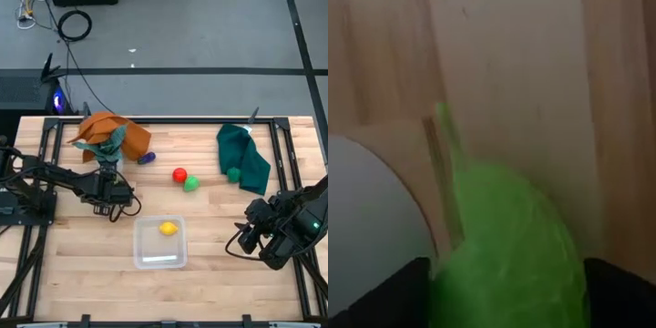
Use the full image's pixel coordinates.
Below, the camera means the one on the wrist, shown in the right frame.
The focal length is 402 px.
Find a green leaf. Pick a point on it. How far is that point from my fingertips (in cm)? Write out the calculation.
Where the fingertips would meet: pixel (510, 281), depth ≈ 11.0 cm
Green leaf: pixel (506, 269), depth ≈ 9.2 cm
Forward = object depth − fingertip depth = 9.2 − 11.0 = -1.8 cm
Right of the fingertips ≈ -0.2 cm
Down from the fingertips ≈ -0.6 cm
Total distance = √(forward² + right² + down²) = √((-1.8)² + (-0.2)² + (-0.6)²) = 1.9 cm
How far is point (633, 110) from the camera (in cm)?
9.5
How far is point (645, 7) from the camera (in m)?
0.09
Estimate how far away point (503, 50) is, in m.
0.11
